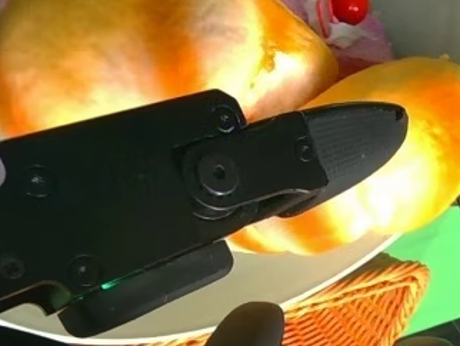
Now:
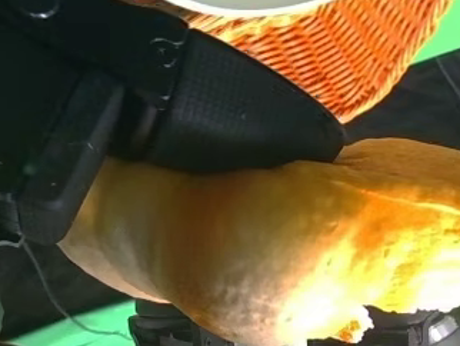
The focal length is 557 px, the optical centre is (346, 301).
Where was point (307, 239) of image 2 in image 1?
out of view
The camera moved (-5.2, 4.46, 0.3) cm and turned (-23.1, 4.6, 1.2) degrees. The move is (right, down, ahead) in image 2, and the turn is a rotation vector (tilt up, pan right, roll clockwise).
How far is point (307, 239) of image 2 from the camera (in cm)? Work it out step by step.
In image 1: out of view, so can't triangulate
Depth by eye ≈ 8.4 cm
